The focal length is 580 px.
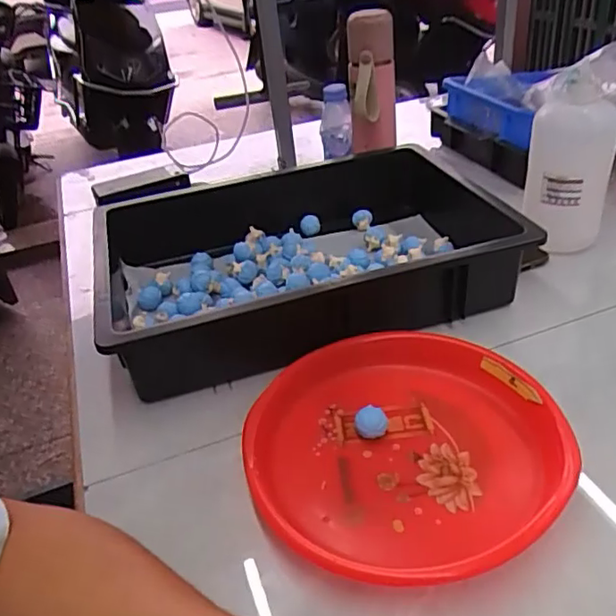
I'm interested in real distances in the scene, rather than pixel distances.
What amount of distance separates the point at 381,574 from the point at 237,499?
14.7cm

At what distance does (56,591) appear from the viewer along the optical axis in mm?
338

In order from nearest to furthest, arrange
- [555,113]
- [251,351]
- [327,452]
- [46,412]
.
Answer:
1. [327,452]
2. [251,351]
3. [555,113]
4. [46,412]

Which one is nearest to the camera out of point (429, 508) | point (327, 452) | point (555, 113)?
point (429, 508)

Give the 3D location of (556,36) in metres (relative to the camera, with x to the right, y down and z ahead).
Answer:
(1.003, -1.097, 2.359)

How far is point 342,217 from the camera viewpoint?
83.5cm

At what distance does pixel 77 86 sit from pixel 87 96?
0.054 metres

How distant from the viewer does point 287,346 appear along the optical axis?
0.577 metres

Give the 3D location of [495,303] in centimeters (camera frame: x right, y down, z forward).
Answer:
(20.3, -0.5, 63.3)

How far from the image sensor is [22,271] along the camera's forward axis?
7.071 feet

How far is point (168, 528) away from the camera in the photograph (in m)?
0.464

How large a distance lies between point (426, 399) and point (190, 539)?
23.7cm

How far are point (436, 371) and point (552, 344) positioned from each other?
133mm

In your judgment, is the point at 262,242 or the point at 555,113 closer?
the point at 555,113

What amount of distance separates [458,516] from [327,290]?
22.5 cm

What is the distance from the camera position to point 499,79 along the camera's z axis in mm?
1021

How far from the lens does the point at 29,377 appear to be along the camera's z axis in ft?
5.710

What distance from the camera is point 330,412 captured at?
1.746ft

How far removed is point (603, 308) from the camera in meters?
0.629

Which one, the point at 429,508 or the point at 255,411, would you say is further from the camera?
the point at 255,411

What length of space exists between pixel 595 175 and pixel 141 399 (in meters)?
0.544

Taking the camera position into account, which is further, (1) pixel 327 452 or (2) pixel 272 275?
(2) pixel 272 275

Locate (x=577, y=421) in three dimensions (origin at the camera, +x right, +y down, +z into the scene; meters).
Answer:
(0.235, 0.099, 0.509)
